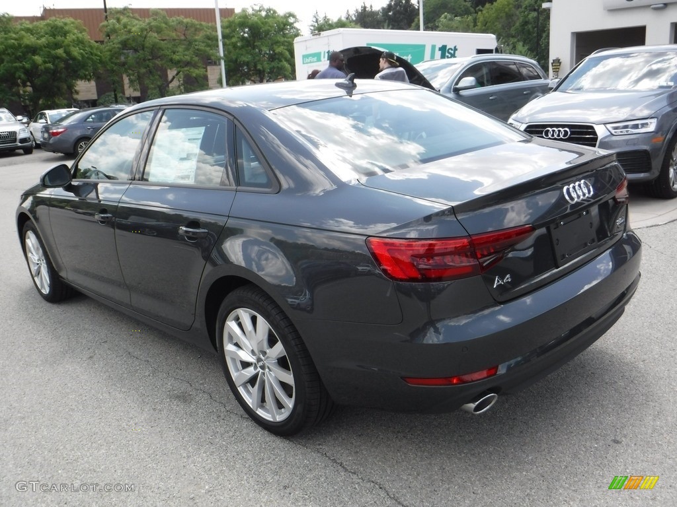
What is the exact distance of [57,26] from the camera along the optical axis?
30797 millimetres

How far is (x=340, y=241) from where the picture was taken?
258cm

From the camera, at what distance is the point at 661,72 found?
7430 millimetres

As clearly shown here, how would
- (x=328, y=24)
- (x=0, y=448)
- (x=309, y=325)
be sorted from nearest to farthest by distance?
(x=309, y=325)
(x=0, y=448)
(x=328, y=24)

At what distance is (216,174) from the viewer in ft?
11.0

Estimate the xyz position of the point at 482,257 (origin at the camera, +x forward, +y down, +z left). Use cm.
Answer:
(242, 1, -54)

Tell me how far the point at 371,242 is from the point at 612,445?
1424 mm

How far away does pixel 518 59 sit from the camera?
40.9 ft

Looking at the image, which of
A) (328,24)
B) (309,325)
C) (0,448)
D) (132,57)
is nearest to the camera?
(309,325)

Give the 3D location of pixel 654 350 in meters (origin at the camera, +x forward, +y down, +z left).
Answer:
(3.64, 0.55, -1.79)

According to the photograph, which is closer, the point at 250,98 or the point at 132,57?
the point at 250,98

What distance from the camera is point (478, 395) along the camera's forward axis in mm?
2500

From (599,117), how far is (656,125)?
551mm

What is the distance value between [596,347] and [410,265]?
1.89 m

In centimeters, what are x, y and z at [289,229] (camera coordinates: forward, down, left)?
(279, -10, 21)

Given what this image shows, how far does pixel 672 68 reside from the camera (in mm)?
7418

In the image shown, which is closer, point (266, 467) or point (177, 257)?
point (266, 467)

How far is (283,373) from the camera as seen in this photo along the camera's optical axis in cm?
296

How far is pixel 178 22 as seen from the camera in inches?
1334

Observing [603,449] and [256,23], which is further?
[256,23]

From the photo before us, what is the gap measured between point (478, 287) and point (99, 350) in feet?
9.70

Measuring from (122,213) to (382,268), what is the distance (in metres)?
2.05

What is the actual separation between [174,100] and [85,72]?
102 ft
